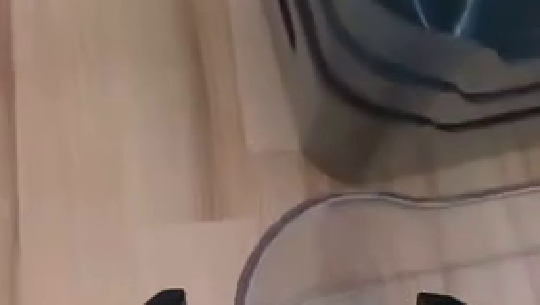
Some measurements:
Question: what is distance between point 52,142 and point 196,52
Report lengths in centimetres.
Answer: 7.1 centimetres

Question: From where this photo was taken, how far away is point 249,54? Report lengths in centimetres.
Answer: 27.1 centimetres

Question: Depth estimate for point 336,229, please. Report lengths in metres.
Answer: 0.247 metres

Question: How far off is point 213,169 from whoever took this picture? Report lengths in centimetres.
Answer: 25.2 centimetres

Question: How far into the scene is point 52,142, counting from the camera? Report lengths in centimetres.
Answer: 25.2 centimetres

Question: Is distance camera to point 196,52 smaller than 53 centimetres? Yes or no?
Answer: Yes

